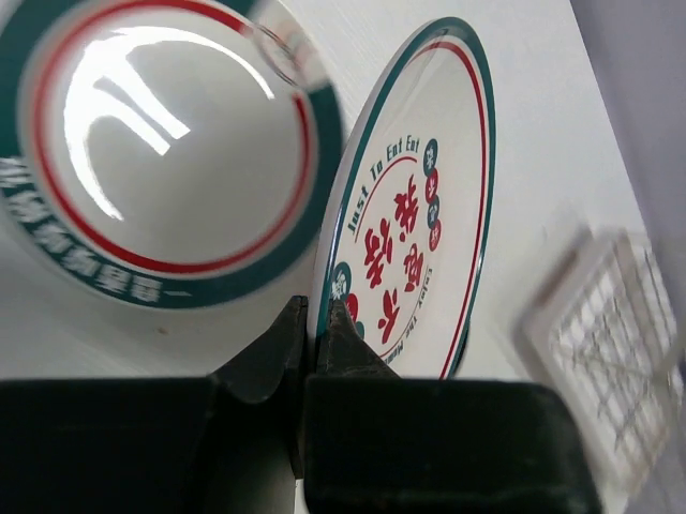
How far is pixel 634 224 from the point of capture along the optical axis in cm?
57.5

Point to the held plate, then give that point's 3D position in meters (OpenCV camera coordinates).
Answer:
(417,203), at (0.037, -0.026, 0.188)

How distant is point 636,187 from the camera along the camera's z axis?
1.852 feet

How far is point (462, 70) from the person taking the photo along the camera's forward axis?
0.568ft

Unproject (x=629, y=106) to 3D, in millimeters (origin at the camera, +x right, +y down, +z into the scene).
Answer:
(350, -183, 493)

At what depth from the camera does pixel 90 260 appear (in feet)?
0.801

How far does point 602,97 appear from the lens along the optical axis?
492mm

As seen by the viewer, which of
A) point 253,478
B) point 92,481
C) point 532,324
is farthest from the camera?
point 532,324

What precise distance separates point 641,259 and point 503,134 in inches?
10.72

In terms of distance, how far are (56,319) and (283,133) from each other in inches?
7.19

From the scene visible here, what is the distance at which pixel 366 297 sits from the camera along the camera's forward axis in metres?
0.165

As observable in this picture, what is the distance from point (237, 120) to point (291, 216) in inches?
2.90

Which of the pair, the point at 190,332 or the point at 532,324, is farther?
the point at 532,324

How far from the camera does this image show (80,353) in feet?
0.822

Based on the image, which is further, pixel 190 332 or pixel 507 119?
pixel 507 119

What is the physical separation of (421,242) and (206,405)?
17.4 cm

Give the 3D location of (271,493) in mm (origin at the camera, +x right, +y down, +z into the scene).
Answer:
(-11, 40, 72)

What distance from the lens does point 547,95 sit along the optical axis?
0.434m
